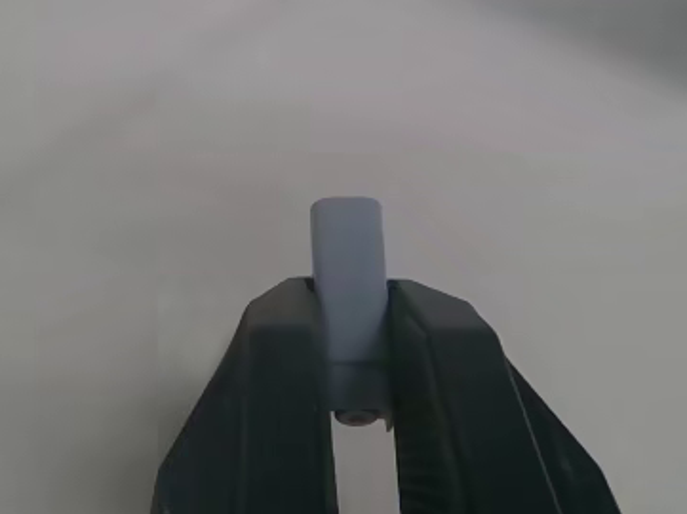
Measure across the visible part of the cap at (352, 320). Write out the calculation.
Real size ≈ 2.8 cm
Edges: (344, 196), (360, 422)
Size in the image = sqrt((360 - 344)^2 + (422 - 196)^2) = 227 px
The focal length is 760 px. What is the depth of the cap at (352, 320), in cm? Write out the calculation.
Depth = focal length * real size / size in the image = 760 * 2.8 / 227 = 9.4 cm
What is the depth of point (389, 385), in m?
0.088
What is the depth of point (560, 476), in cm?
6.4
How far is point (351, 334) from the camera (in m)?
0.089
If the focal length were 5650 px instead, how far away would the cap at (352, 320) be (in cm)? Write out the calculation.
Depth = focal length * real size / size in the image = 5650 * 2.8 / 227 = 69.7 cm
